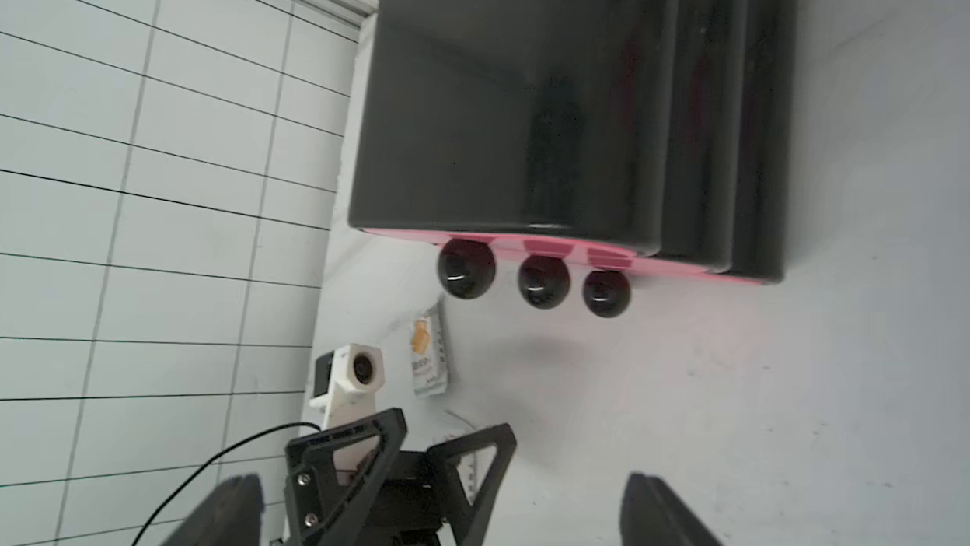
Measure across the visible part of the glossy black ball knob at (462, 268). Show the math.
Actual size ≈ 3.2 cm
Opposite edges: (437, 265), (495, 273)
Apparent size = √((495 − 437)² + (273 − 265)²) = 59 px
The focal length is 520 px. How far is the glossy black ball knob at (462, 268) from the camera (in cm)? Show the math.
Depth = focal length × actual size ÷ apparent size = 520 × 3.2 ÷ 59 = 28.2 cm
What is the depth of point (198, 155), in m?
0.670
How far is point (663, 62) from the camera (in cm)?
18.8
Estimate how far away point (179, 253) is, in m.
0.649
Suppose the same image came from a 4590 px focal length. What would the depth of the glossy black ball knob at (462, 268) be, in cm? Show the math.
Depth = focal length × actual size ÷ apparent size = 4590 × 3.2 ÷ 59 = 248.9 cm
